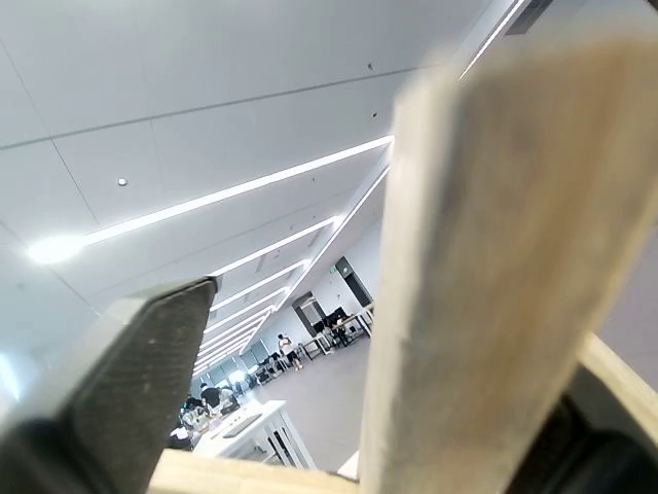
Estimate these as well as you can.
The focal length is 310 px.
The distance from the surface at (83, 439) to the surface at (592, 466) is 9.3 centimetres.
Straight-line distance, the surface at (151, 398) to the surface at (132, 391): 0.6 centimetres.
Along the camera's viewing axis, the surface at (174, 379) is 7.9 centimetres out.
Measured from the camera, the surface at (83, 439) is 5.8 centimetres away.
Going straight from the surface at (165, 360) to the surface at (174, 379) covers 0.7 centimetres.
